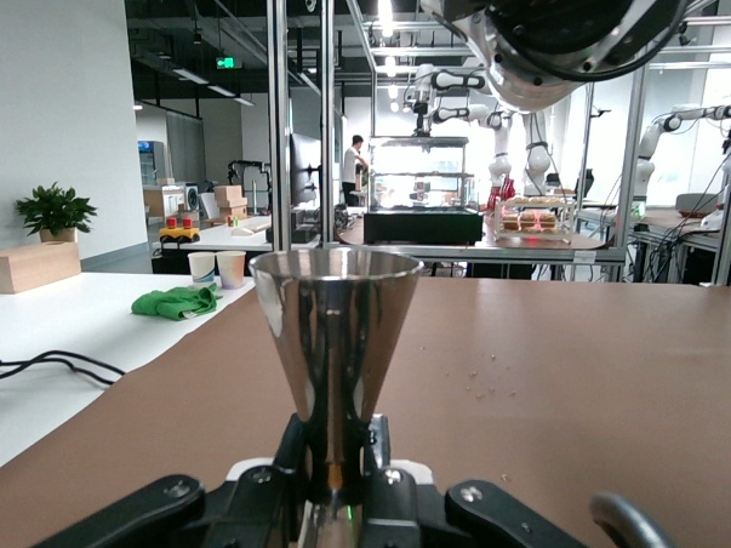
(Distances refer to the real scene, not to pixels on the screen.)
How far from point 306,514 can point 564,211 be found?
2.13 m

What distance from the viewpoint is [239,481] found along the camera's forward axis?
11.9cm

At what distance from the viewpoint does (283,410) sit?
552mm

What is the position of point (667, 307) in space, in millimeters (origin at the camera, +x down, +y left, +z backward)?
(72, -648, -997)

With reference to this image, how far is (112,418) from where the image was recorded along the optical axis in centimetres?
52.8

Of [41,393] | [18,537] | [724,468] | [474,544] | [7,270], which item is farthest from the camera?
[7,270]

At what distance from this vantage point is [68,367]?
0.69 meters

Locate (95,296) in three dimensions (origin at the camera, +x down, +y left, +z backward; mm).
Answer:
(53, 637, -1101)

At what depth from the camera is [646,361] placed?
703mm

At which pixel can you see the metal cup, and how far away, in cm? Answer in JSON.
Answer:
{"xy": [333, 331], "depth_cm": 11.3}

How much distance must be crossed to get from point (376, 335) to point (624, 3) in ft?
1.13

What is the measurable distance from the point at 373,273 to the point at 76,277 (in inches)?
56.14

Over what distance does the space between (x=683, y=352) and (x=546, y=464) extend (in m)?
0.45

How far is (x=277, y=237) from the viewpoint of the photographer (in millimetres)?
1296

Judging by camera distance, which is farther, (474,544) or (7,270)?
(7,270)

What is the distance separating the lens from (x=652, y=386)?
62.3 centimetres

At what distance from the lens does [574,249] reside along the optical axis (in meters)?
1.83

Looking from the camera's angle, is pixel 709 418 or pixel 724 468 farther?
pixel 709 418
